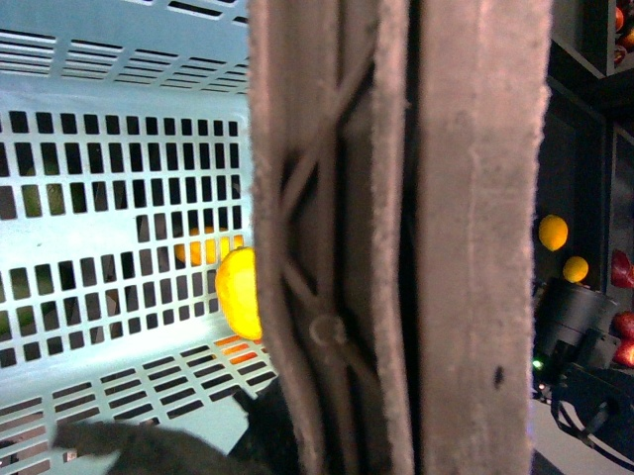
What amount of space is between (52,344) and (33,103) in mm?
170

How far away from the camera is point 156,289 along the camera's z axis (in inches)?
12.51

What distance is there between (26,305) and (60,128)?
4.82 inches

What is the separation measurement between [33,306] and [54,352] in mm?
44

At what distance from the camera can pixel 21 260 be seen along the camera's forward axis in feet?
0.867

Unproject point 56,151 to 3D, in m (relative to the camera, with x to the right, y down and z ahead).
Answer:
(-0.175, -0.062, 0.264)

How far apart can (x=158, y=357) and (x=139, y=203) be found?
4.93 inches

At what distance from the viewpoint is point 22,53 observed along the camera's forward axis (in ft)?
0.667

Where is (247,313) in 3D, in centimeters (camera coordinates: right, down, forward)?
(-5.6, 5.7, 32.2)

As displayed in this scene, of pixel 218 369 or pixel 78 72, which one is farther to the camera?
pixel 218 369

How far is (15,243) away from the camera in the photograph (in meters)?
0.266

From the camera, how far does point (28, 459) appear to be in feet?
0.756

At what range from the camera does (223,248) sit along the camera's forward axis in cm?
34.1

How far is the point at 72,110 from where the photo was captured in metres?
0.261

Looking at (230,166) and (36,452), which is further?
(230,166)

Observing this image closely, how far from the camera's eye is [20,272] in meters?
0.268

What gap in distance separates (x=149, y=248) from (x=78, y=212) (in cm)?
5.5

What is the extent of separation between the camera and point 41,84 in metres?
0.241

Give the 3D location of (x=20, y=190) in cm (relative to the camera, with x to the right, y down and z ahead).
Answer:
(-19.5, -3.5, 25.8)

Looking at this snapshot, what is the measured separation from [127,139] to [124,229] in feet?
0.219

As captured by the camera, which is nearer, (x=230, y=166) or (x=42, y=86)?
(x=42, y=86)
